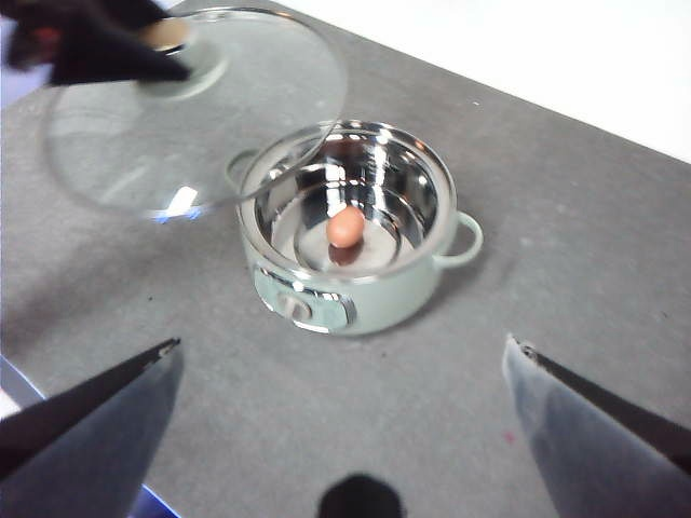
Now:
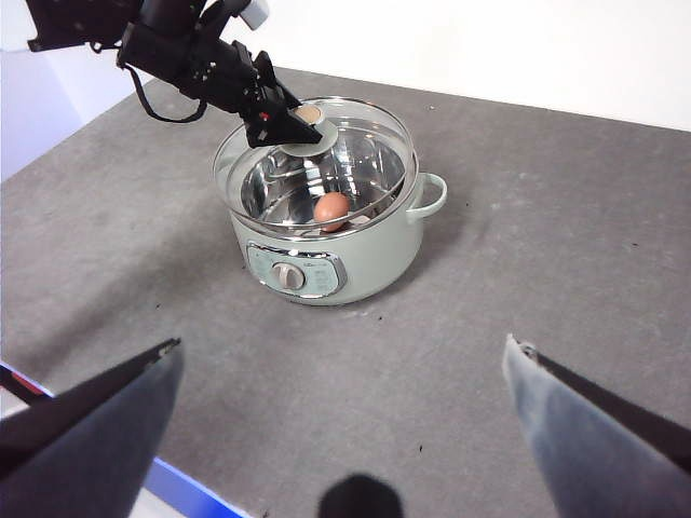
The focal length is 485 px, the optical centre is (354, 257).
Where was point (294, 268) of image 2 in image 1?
[301, 303]
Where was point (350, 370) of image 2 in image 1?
[344, 411]
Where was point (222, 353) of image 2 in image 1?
[214, 367]
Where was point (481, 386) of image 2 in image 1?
[477, 454]
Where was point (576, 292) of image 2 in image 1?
[593, 362]
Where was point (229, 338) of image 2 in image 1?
[222, 350]
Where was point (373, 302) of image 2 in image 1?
[378, 335]
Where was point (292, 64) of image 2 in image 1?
[327, 18]
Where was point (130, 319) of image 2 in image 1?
[119, 310]
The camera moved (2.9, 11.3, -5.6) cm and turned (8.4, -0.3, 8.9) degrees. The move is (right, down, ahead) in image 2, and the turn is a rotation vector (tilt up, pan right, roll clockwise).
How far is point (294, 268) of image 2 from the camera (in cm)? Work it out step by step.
Same point in image 1: (301, 303)
Lens distortion: small
With the camera's turn undone = (301, 303) rotated by (-8.4, 0.3, -8.9) degrees = (316, 384)
Disparity in y = 384 - 268 = 116 px
Pixels from centre = 384 - 257 = 127 px
Depth = (focal length × move down - pixels from centre × move ahead) / disparity = (485 × 11.3 - 127 × (-5.6)) / 116 = (5480.5 - (-711.2)) / 116 = 6191.7 / 116 = 53.4 cm
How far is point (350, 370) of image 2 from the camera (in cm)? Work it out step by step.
Same point in image 1: (344, 411)
Lens distortion: small
With the camera's turn undone = (344, 411) rotated by (-8.4, 0.3, -8.9) degrees = (377, 493)
Disparity in y = 493 - 370 = 123 px
Pixels from centre = 493 - 257 = 236 px
Depth = (focal length × move down - pixels from centre × move ahead) / disparity = (485 × 11.3 - 236 × (-5.6)) / 123 = (5480.5 - (-1321.6)) / 123 = 6802.1 / 123 = 55.3 cm
